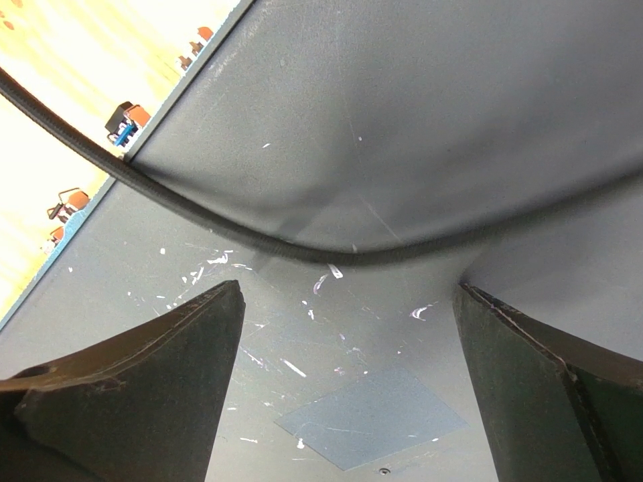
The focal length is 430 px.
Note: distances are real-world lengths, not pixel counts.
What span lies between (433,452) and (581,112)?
0.168m

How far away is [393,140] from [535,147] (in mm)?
39

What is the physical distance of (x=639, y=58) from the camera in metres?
0.096

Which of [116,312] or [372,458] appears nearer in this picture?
[116,312]

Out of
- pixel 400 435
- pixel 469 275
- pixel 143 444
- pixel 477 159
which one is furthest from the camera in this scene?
pixel 400 435

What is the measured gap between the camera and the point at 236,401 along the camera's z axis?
0.703 feet

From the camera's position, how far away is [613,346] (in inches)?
5.69

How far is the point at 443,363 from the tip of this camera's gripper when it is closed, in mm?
53

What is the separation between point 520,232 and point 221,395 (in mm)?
103

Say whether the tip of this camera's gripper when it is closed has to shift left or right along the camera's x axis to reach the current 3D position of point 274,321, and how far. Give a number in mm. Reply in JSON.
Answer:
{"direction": "left", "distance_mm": 30}

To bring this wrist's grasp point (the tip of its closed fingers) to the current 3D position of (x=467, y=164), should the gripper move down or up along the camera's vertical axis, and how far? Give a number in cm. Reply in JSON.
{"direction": "up", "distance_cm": 3.9}

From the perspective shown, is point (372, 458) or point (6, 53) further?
point (372, 458)

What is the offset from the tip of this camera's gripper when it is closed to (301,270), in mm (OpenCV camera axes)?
(-18, -6, 8)

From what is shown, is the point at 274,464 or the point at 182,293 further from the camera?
the point at 274,464

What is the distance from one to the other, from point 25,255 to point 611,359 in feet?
0.925

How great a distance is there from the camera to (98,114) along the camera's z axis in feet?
0.625

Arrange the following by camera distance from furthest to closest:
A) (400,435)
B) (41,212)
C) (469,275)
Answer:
(41,212), (400,435), (469,275)

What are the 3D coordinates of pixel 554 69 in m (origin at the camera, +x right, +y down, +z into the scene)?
(0.058, -0.043, 0.102)

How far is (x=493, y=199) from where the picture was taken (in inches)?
4.91

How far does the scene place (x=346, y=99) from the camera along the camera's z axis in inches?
4.67

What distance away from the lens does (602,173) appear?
4.44 inches

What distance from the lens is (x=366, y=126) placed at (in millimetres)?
122

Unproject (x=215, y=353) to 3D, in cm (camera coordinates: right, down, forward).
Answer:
(-2.9, 3.1, 12.2)

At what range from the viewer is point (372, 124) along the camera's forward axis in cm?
12.1

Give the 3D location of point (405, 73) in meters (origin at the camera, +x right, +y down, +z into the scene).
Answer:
(0.022, -0.044, 0.111)

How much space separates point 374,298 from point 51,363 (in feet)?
0.332

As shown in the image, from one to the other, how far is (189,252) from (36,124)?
0.334 feet
